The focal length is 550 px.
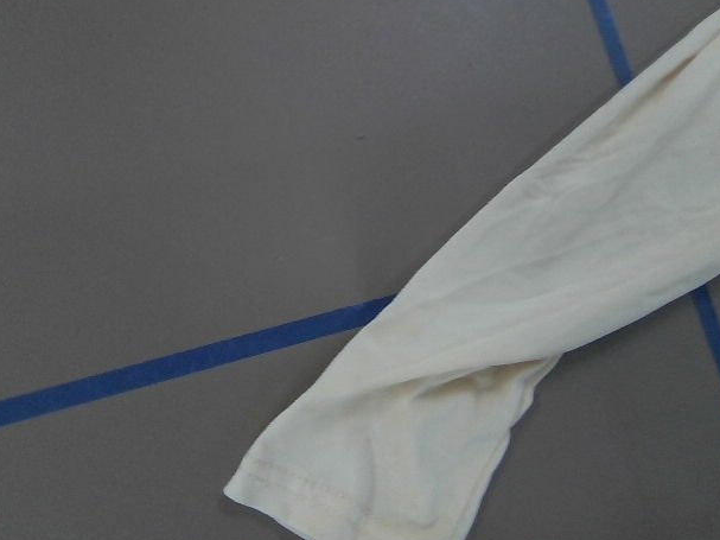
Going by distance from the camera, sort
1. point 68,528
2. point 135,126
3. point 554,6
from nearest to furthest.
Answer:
1. point 68,528
2. point 135,126
3. point 554,6

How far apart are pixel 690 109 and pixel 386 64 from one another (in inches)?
6.22

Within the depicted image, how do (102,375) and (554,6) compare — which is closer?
(102,375)

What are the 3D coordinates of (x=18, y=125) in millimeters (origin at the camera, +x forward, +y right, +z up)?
(235, -147, 62)

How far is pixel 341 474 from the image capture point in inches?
9.03

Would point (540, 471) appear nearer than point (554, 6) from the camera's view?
Yes

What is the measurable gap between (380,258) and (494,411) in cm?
8.4

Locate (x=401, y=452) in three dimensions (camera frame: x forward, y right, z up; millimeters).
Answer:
(233, 18, -77)

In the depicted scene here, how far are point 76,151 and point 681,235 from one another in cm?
28.1

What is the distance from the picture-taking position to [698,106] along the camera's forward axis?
28.3cm

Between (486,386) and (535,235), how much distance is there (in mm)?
74

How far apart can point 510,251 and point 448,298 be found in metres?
0.038

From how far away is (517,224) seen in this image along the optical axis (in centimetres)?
25.8

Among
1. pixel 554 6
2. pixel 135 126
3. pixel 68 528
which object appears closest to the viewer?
pixel 68 528

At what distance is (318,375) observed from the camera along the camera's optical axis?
0.787 feet

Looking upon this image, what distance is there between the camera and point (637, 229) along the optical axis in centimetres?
26.8

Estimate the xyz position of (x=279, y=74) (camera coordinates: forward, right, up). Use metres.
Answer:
(0.256, -0.037, 0.091)

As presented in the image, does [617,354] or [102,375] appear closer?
[102,375]

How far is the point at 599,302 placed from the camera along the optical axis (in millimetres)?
248

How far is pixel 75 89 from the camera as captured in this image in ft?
0.791

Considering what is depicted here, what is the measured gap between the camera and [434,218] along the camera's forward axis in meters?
0.258

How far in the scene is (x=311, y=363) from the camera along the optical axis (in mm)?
240

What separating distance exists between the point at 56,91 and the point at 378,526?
232 mm
